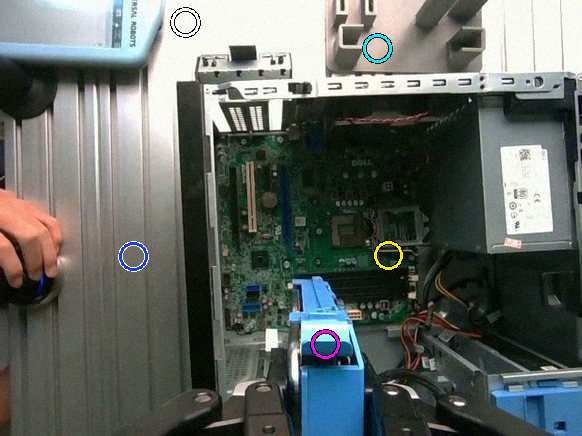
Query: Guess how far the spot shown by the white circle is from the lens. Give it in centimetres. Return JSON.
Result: {"result_cm": 46.4}
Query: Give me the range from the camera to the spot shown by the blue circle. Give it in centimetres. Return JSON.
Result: {"result_cm": 45.6}
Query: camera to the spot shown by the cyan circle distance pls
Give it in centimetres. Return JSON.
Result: {"result_cm": 46.6}
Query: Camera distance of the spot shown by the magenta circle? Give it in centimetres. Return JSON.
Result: {"result_cm": 11.5}
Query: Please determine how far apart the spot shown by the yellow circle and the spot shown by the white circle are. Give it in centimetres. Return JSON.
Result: {"result_cm": 39.9}
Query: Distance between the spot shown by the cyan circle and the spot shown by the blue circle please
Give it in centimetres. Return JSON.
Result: {"result_cm": 41.5}
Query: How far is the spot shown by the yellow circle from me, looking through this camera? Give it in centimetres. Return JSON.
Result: {"result_cm": 45.1}
